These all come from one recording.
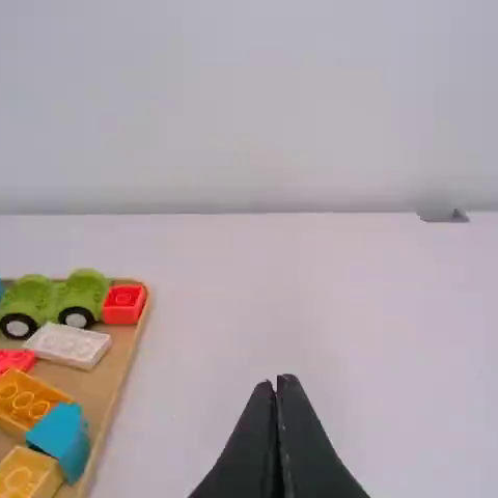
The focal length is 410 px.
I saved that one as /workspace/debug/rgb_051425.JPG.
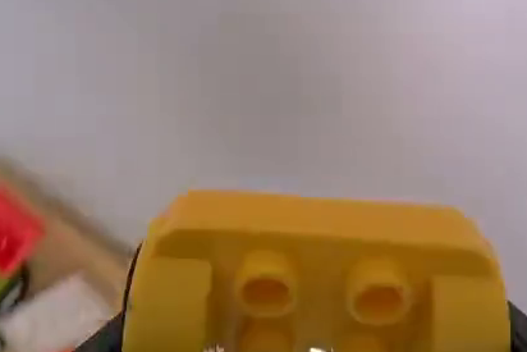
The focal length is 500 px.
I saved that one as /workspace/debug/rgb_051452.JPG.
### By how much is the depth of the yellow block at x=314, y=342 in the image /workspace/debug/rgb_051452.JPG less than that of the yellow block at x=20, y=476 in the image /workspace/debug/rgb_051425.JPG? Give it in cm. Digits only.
16

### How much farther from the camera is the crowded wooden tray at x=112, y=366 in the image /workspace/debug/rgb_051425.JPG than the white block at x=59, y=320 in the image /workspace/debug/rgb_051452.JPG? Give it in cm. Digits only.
6

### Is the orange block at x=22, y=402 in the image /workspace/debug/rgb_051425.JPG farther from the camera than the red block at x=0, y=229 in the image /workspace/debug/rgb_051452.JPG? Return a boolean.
true

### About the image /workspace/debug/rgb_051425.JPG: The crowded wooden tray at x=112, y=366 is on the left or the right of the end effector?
left

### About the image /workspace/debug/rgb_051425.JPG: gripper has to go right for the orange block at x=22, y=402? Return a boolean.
false

